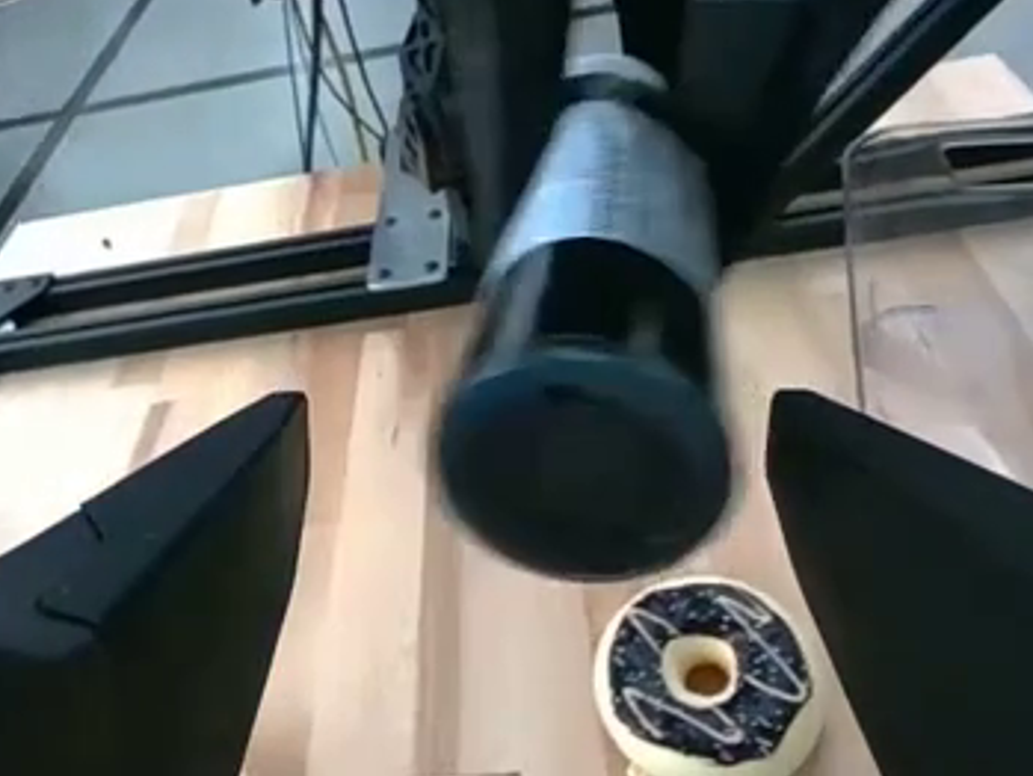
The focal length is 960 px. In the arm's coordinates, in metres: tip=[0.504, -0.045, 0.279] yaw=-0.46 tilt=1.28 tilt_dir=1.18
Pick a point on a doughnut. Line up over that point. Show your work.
Doughnut: at (705, 682)
Going straight down, the gripper lands at: (544, 424)
Offset right in the picture: about 0.026 m
Offset up in the picture: about 0.117 m (measured in the arm's xy plane; from this camera angle, the point appears below the landing spot)
Picture right, in the arm's axes = (cos(yaw), sin(yaw)) = (cos(-0.46), sin(-0.46)) = (0.896, -0.444)
Picture up, in the arm's axes = (-sin(yaw), cos(yaw)) = (0.444, 0.896)
Move = offset right * picture right + offset up * picture up = 0.026 * (0.896, -0.444) + 0.117 * (0.444, 0.896) = (0.075, 0.093) m
Goal = tip + move = (0.504, -0.045) + (0.075, 0.093) = (0.579, 0.048) m
Distance to move = sqrt(0.075^2 + 0.093^2) = 0.119 m
Lined up before the move (within 0.02 m)? 0.119 >= 0.02, so no
